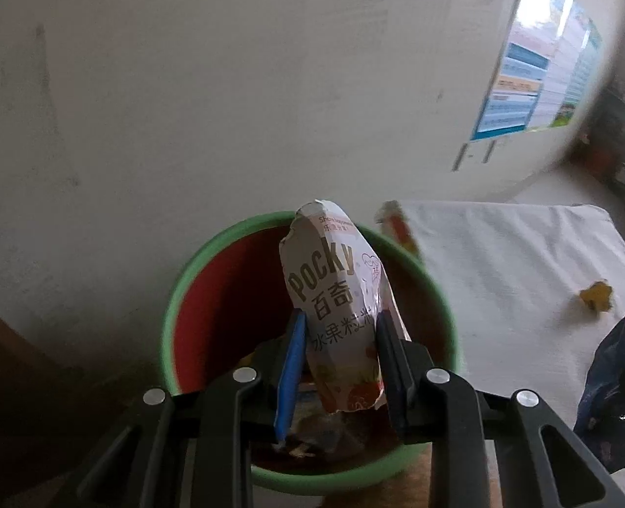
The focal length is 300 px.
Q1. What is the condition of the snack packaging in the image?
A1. Crumpled and seemingly empty

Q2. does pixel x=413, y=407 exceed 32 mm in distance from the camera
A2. yes

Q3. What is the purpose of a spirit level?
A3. It is used to check whether a surface is horizontal or vertical.

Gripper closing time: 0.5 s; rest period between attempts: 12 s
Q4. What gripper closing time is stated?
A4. 0.5 s

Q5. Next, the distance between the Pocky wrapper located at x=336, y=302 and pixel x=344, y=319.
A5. They're about 7 mm apart.

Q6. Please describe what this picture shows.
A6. A black two-jawed gripper holds a crumpled Pocky wrapper over a round bin with a green rim and a red interior, beside a white cloth and a pale wall.

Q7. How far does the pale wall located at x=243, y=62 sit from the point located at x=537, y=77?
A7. Estimated: 880 mm.

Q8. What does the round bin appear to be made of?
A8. It appears to be made of plastic.

